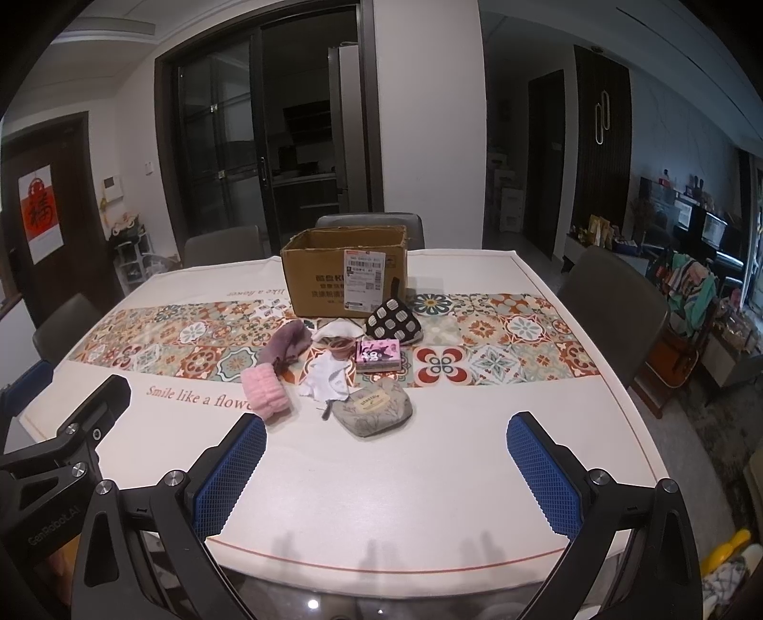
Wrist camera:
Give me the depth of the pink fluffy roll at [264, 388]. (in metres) 0.374 m
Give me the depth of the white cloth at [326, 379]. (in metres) 0.446 m
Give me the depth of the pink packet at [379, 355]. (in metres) 0.447 m
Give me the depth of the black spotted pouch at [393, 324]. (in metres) 0.494 m
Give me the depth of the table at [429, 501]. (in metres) 0.281 m
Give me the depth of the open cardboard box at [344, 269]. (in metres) 0.524 m
